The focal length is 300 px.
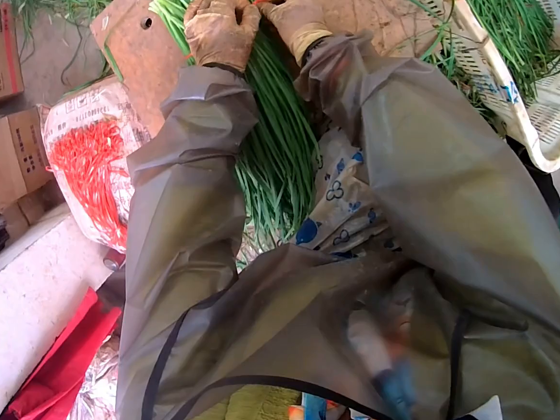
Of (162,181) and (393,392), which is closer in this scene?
(393,392)

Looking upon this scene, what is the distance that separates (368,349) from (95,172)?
0.72 meters

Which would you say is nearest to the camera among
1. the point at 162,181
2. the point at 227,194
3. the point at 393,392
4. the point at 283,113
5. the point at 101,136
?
the point at 393,392

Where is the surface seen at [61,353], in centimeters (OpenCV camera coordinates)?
(-60.3, 43.7, 60.1)

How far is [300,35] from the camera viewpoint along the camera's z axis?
30.1cm

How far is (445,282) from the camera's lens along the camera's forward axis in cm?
21.2

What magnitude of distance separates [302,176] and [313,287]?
188mm

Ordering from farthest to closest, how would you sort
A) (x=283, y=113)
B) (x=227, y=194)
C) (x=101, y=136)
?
1. (x=101, y=136)
2. (x=283, y=113)
3. (x=227, y=194)

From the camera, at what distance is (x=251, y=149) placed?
421 millimetres

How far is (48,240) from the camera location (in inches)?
26.71

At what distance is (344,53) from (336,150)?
0.409 ft

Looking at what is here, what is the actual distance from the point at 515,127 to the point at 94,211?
1000mm

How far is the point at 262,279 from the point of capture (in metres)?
0.32

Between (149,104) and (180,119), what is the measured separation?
19.7 cm

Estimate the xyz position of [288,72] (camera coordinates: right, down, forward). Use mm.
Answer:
(15, -185, 369)

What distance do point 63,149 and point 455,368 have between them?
855 millimetres

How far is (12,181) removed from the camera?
2.351ft

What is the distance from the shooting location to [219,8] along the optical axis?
0.29 meters

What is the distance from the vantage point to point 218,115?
314 mm

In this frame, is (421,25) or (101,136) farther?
(101,136)

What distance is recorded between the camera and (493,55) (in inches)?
12.74

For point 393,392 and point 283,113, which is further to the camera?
point 283,113

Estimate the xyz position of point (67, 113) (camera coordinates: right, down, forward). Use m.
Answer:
(-0.574, -0.256, 0.617)
